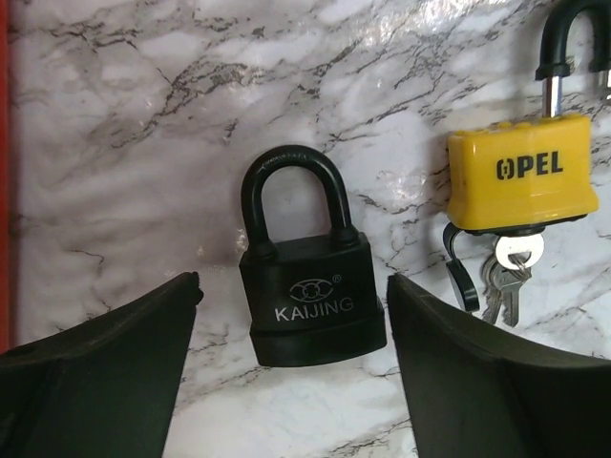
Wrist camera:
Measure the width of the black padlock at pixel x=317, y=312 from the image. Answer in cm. 5.1 centimetres
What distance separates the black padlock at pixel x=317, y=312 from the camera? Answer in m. 0.148 metres
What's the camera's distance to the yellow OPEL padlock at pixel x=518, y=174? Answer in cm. 12.9 centimetres
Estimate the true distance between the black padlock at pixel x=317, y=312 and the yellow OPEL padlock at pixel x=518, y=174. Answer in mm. 89 millimetres
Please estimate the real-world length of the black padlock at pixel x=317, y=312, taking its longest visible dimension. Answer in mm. 89 millimetres
